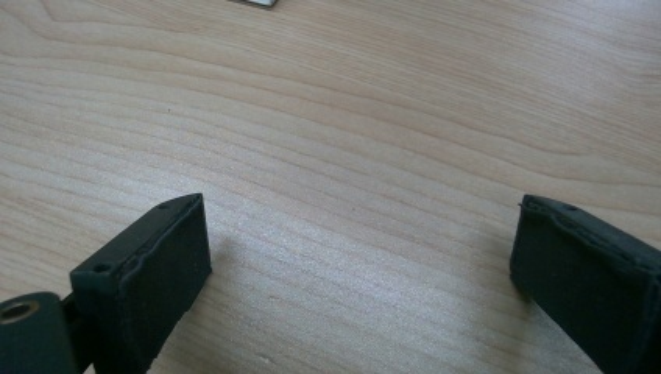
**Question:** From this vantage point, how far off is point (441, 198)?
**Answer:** 10.8 centimetres.

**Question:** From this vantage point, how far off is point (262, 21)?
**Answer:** 14.7 centimetres.

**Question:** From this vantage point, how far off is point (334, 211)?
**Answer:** 10.7 centimetres.

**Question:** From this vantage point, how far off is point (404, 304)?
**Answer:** 9.4 centimetres.

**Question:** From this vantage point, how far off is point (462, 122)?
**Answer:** 12.2 centimetres.

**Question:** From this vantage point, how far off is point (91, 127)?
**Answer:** 12.2 centimetres.

